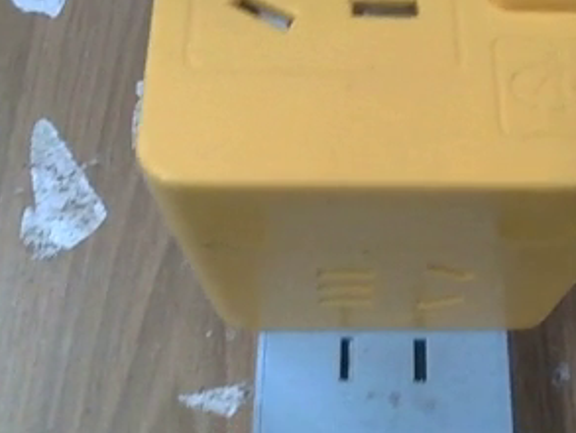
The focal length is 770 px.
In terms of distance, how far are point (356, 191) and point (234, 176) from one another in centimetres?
1.3

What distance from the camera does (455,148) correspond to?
0.267 feet

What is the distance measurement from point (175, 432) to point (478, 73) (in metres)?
0.102

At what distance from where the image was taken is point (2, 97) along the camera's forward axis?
0.191m

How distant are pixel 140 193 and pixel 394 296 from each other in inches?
3.25

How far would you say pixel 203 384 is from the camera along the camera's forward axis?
0.524 feet

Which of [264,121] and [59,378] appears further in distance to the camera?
[59,378]

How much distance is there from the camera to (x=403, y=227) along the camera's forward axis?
0.090m

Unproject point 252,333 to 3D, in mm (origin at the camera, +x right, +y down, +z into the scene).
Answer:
(-7, 25, 163)

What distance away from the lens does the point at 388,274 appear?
10.5 cm

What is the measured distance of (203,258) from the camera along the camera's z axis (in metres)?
0.102

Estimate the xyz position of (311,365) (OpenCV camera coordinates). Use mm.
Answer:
(4, 25, 131)

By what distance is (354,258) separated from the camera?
100 mm

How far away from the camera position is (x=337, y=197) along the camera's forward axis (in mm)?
84

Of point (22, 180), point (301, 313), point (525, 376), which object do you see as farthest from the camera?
point (22, 180)

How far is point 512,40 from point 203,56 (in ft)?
0.115

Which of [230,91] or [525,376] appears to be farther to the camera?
[525,376]
